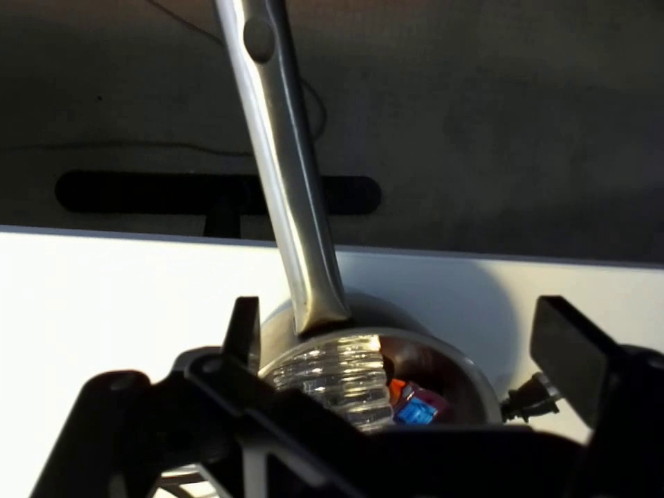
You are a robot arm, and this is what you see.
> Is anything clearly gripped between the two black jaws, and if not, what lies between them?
Nothing clearly gripped; a pot lies between them.
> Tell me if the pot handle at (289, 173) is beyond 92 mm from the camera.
Yes.
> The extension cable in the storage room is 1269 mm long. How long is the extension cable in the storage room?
1269 mm
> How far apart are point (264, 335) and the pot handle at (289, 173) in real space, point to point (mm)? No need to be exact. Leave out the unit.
126
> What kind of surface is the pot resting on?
It is resting on a plain white tabletop.
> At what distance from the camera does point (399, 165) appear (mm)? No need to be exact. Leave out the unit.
1089
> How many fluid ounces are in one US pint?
16 fluid ounces
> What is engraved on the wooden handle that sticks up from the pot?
The handle is metal, not wooden.
